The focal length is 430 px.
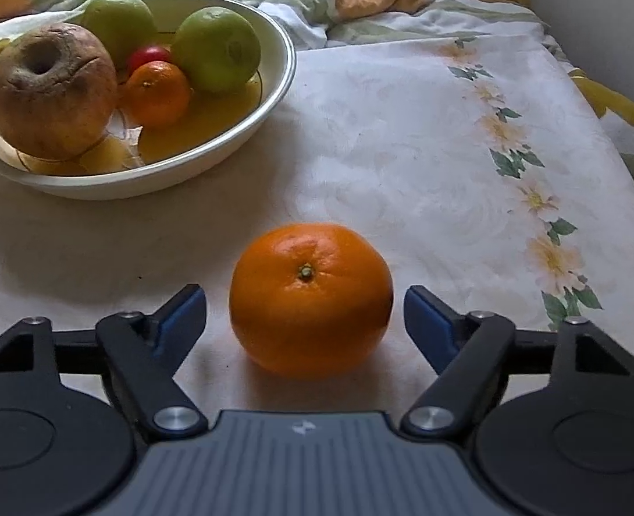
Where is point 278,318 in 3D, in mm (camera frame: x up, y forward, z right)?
(-17, 119, -10)

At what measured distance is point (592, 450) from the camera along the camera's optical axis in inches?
1.89

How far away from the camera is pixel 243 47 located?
0.215 meters

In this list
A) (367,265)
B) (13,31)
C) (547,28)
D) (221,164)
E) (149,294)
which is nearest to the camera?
(367,265)

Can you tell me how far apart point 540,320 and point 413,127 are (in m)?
0.135

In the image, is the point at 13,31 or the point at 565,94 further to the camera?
the point at 13,31

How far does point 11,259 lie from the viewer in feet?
0.566

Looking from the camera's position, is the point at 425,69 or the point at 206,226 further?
the point at 425,69

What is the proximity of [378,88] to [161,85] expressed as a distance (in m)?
0.140

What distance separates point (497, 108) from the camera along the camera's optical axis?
266mm

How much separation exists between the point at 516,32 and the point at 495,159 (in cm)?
62.2

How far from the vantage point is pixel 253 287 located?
0.406 feet

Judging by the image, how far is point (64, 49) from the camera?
0.525 feet

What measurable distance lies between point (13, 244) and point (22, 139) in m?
0.053

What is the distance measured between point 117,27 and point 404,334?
0.235 meters

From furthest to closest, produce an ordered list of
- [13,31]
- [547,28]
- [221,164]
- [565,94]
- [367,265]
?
[547,28], [13,31], [565,94], [221,164], [367,265]

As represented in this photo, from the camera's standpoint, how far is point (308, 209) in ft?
0.677

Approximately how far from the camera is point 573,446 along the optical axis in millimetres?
50

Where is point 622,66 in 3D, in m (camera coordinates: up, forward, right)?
(0.368, 0.679, 0.652)

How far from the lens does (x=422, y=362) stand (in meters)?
0.168

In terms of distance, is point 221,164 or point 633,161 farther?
point 633,161

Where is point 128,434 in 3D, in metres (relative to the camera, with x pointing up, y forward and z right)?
(-0.026, 0.054, -0.026)

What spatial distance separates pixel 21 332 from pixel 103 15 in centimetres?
22.3
